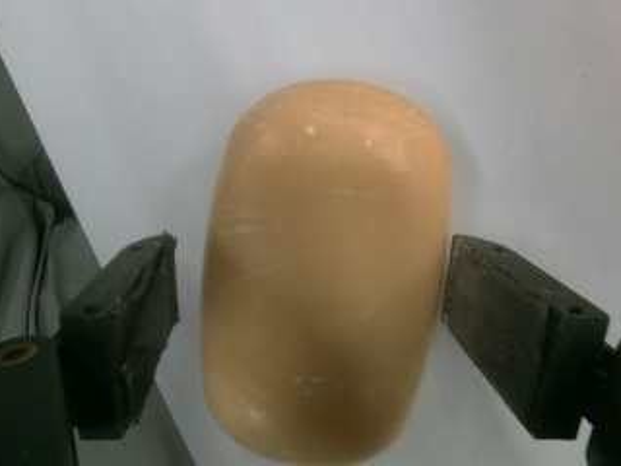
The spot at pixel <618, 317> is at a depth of 12.0 centimetres.
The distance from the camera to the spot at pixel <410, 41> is 11.5 centimetres.
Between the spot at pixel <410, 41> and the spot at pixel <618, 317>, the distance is 9.2 centimetres.
